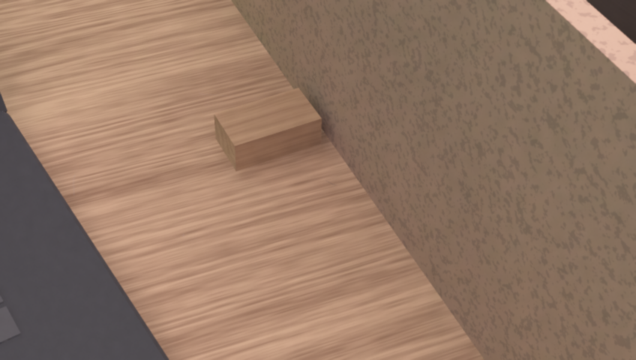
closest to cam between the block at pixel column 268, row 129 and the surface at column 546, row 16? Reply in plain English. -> The surface at column 546, row 16 is the nearer one.
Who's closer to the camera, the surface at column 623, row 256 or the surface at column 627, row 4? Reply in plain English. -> Going with the surface at column 623, row 256.
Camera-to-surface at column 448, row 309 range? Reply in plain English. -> The camera is 43.2 centimetres from the surface at column 448, row 309.
